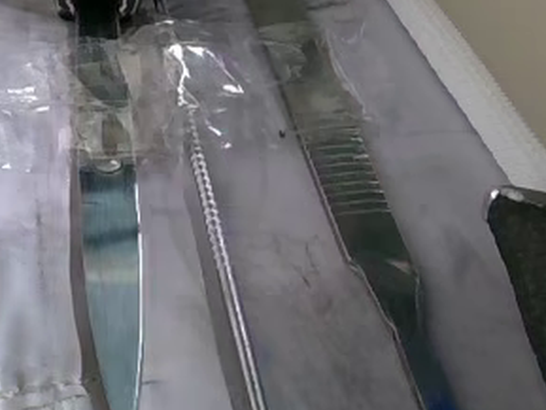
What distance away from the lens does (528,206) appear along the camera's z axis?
0.093 metres

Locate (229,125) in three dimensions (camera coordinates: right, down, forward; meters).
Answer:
(-0.008, -0.014, 0.126)

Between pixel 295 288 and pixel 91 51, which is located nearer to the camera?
pixel 295 288

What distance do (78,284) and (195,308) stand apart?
0.054 ft

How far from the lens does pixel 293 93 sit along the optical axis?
13.3 centimetres

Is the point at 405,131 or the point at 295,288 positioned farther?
the point at 405,131

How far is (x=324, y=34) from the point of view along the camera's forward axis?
14.5cm

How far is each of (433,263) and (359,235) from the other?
1.1cm

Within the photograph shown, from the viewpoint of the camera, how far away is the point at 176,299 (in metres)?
0.103

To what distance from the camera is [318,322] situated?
10.3 centimetres

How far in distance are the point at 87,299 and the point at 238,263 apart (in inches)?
0.87

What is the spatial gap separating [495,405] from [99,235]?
57 mm

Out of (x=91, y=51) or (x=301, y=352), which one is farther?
(x=91, y=51)

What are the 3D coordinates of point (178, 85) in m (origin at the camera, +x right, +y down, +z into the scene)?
(-0.017, -0.021, 0.129)

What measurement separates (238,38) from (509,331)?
7.1 centimetres

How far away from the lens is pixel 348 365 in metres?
0.100

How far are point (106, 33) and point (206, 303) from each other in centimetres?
6.0

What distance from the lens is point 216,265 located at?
0.107 metres

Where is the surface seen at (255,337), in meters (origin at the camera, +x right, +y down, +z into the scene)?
(-0.003, 0.017, 0.101)

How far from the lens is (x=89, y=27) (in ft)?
0.444

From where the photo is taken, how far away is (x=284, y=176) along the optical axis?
0.395 feet
